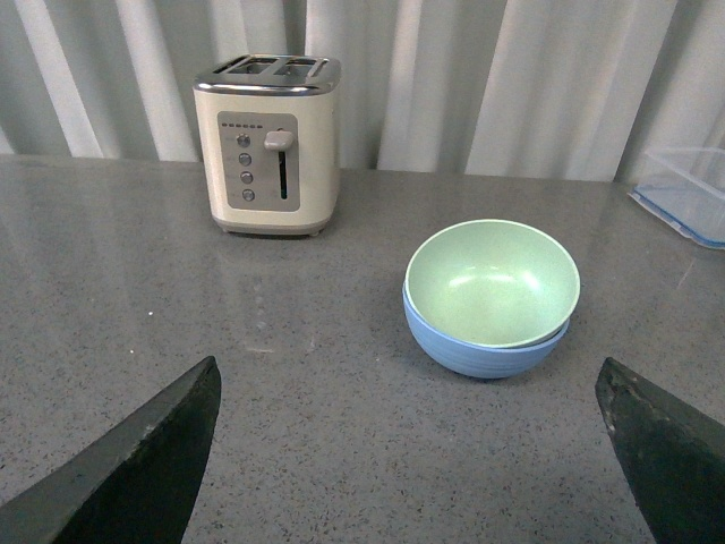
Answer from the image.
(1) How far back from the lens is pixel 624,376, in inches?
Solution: 3.6 in
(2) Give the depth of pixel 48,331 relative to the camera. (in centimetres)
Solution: 39.6 cm
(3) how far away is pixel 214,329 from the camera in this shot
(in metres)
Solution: 0.405 m
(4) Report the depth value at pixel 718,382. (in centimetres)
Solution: 36.8 cm
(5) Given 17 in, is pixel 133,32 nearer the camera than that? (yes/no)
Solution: No
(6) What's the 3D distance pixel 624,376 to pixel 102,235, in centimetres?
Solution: 60.0 cm
